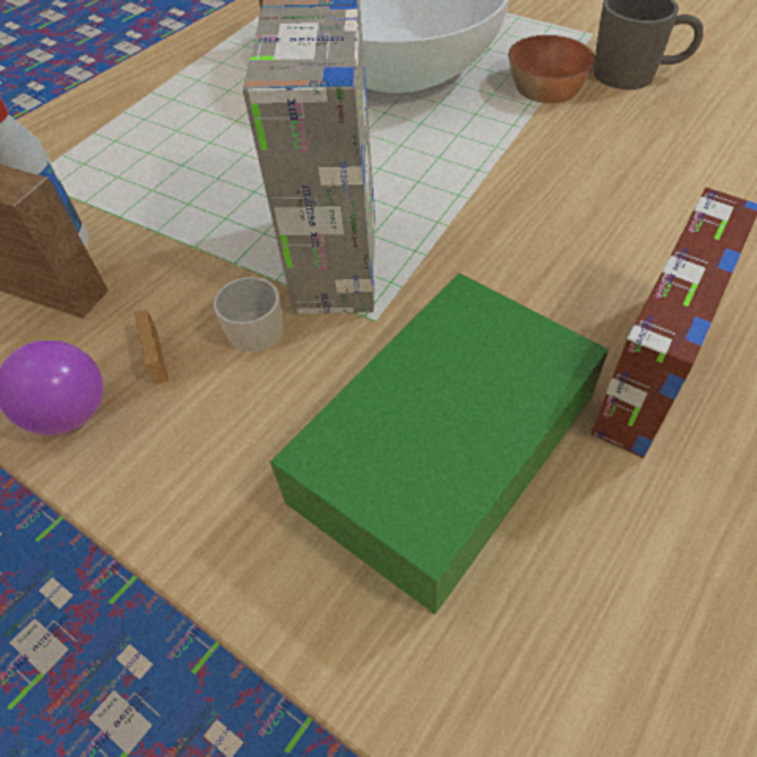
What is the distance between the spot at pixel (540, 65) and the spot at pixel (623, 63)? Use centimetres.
9.8 cm
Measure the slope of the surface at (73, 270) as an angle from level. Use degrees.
90 degrees
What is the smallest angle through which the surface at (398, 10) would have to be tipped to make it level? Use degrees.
41 degrees
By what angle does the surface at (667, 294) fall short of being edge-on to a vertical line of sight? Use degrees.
90 degrees
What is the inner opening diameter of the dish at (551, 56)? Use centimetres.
9.0 cm
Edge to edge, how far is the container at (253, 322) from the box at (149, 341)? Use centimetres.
5.0 cm
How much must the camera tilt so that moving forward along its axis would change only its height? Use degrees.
37 degrees
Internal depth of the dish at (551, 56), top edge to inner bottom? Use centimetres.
3.1 cm
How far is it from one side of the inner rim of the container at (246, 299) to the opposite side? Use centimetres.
4.6 cm
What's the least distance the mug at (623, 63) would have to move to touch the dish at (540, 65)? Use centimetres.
1.1 cm
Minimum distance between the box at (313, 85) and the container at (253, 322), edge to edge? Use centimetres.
0.9 cm
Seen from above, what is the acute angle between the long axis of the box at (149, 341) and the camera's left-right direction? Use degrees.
70 degrees
